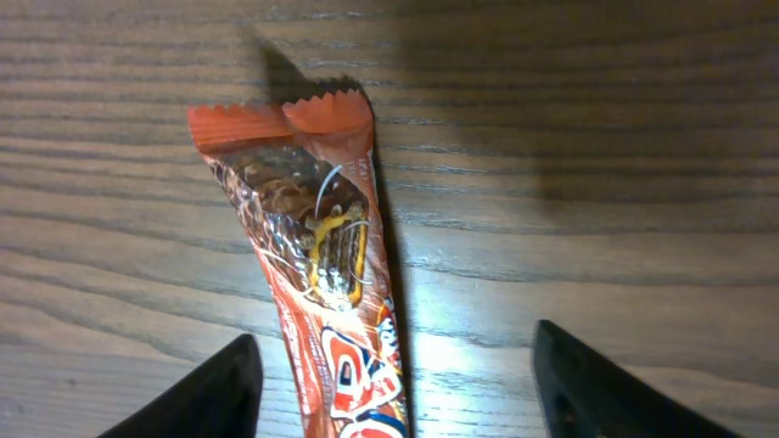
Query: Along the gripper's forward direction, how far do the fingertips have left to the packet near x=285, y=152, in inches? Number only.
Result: 1.5
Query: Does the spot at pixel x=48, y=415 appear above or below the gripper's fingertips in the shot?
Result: below
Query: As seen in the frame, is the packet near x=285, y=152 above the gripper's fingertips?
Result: yes
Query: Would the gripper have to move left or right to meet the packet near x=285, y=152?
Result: left
